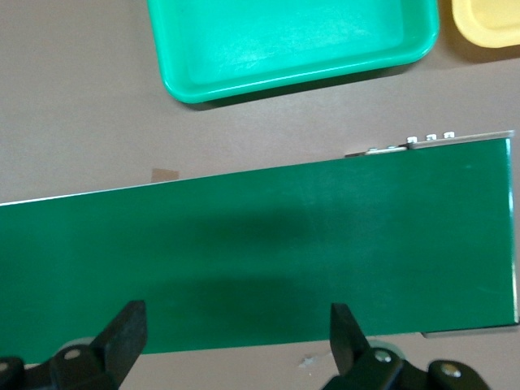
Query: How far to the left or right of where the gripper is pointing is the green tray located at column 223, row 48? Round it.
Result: 3 cm to the left
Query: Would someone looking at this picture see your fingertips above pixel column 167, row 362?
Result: yes
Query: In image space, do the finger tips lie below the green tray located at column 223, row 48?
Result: yes
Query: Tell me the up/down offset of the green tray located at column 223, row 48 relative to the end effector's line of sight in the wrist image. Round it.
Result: 19 cm up
